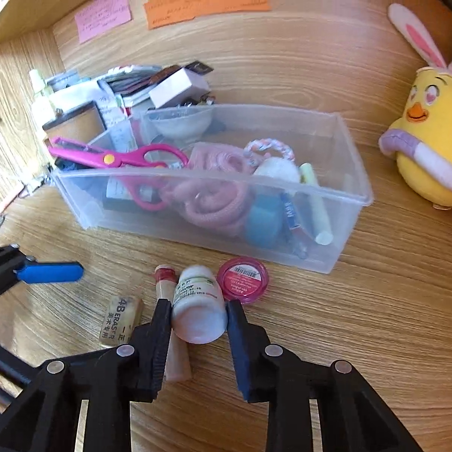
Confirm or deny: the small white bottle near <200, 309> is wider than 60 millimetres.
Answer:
no
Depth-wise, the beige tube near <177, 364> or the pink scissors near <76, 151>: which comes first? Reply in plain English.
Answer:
Closer: the beige tube
